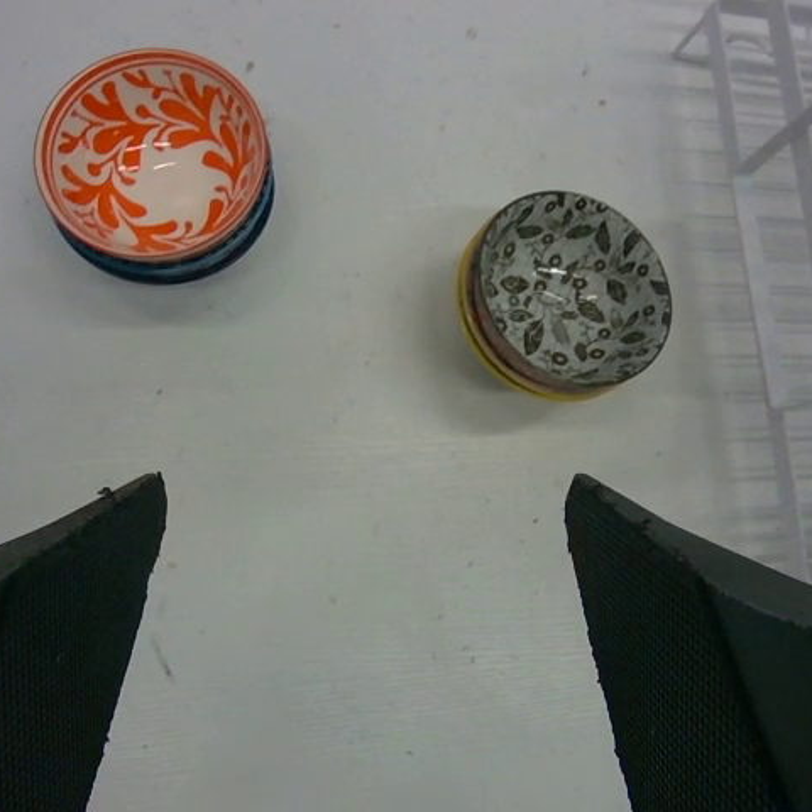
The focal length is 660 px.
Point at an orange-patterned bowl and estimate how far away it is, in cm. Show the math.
Position in the image: (151, 148)
Opposite edges: (126, 53), (183, 281)
Size in pixels = √((183 - 126)² + (281 - 53)²) = 235 px
Actual size ≈ 12.2 cm
Depth = focal length · actual size / size in pixels = 660 · 12.2 / 235 = 34.3 cm
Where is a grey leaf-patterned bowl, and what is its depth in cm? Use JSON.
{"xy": [569, 288], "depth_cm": 41.3}
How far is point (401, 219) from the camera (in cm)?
43.9
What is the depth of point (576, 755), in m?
0.40
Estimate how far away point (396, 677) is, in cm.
38.4
